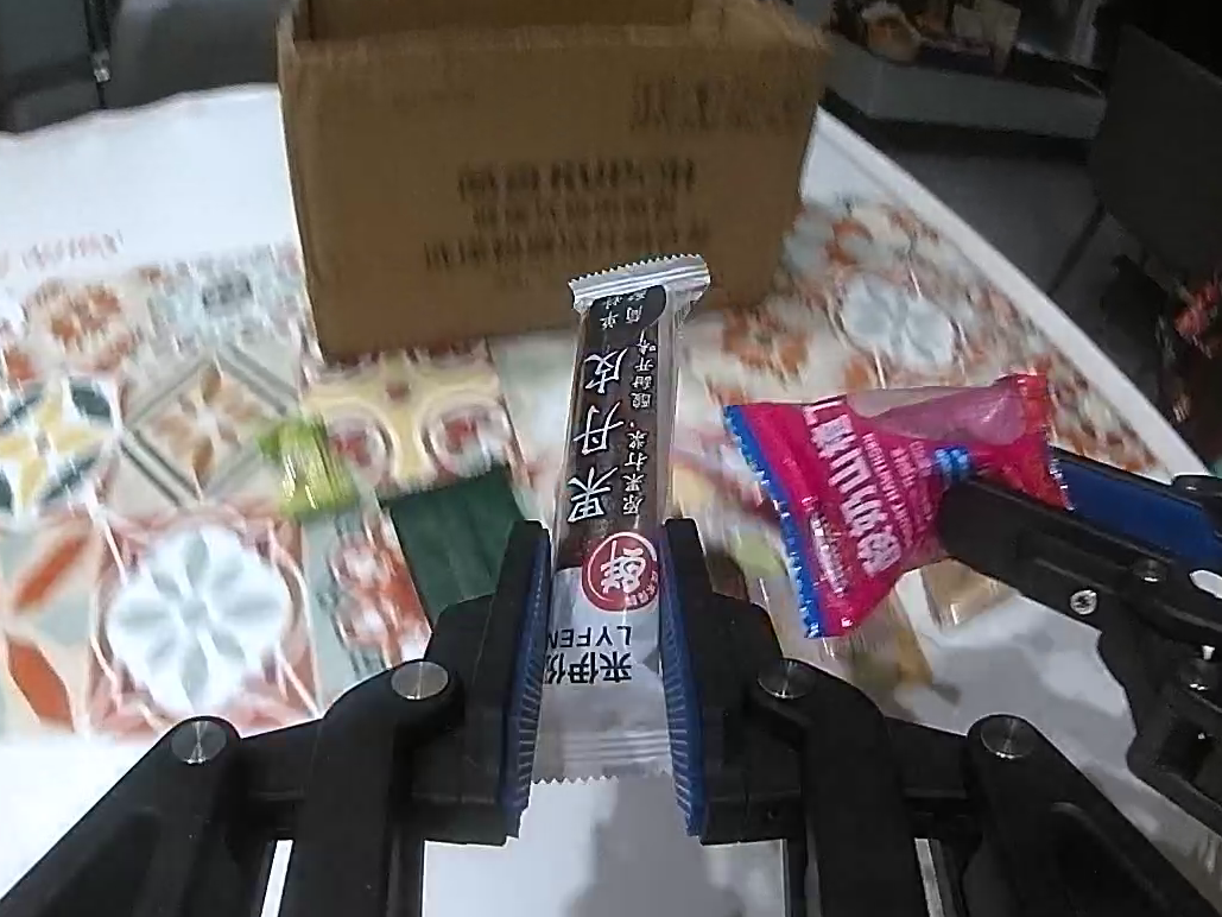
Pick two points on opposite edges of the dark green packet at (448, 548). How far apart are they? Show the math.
Physical span ~ 4.2 cm
Edges: (407, 563), (517, 523)
Apparent span = sqrt((517 - 407)**2 + (563 - 523)**2) = 117 px
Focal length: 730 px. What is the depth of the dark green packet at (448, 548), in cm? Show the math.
Depth = focal length * physical span / apparent span = 730 * 4.2 / 117 = 26.2 cm
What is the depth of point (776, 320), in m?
0.384
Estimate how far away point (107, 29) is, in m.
1.145
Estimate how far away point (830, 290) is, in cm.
41.1
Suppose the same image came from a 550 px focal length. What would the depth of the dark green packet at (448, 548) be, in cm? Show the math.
Depth = focal length * physical span / apparent span = 550 * 4.2 / 117 = 19.7 cm
